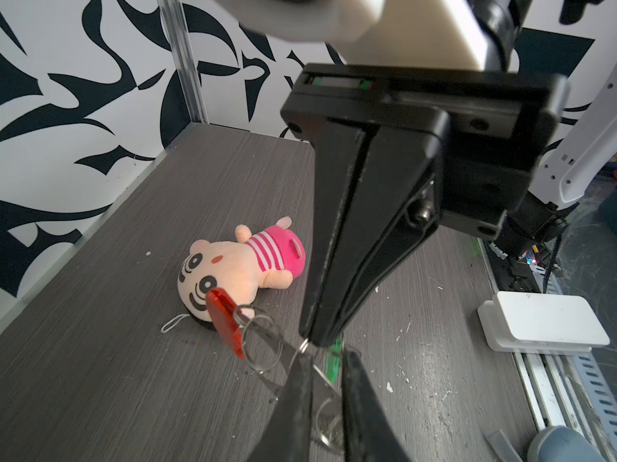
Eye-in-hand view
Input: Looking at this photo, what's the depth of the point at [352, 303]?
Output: 108 millimetres
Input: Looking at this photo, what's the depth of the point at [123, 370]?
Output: 351 millimetres
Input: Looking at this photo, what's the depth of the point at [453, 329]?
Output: 401 millimetres
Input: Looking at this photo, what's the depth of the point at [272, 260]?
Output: 388 millimetres
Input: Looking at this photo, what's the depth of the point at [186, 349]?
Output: 368 millimetres
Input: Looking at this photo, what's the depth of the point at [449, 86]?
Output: 81 millimetres
